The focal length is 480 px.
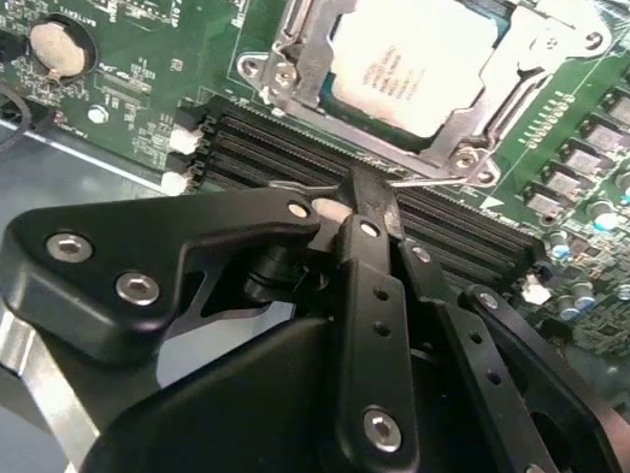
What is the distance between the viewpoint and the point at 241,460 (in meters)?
0.061

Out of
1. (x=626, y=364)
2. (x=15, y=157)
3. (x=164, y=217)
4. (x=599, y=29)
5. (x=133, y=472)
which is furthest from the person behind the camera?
(x=626, y=364)

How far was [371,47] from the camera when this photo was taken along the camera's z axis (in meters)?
0.147

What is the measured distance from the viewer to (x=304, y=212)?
11.9 centimetres

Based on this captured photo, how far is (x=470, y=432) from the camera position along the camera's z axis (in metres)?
0.078

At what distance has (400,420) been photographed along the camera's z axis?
0.224 ft

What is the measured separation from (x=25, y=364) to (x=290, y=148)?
0.126 meters

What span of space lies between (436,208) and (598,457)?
115 millimetres

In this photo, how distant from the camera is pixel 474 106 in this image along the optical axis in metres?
0.154

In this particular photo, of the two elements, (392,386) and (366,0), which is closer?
(392,386)

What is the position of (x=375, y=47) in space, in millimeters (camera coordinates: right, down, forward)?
(19, -59, 147)

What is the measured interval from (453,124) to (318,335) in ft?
0.333

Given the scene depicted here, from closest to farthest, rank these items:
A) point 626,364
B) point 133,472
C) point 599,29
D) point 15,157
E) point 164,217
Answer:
point 133,472, point 164,217, point 599,29, point 15,157, point 626,364

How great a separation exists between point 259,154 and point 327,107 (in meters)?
0.036

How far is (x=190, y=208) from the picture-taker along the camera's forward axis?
96 millimetres

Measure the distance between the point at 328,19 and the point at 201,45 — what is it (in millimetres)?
49

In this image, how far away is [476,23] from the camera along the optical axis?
0.136 metres

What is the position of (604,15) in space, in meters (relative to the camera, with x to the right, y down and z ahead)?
(0.085, -0.065, 0.133)

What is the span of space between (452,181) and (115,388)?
0.141m

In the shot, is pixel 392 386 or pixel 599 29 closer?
pixel 392 386

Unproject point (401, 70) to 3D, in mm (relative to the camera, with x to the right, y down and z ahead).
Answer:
(28, -53, 149)

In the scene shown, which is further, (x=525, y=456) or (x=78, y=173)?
(x=78, y=173)

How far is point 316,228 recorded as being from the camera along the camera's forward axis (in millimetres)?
116
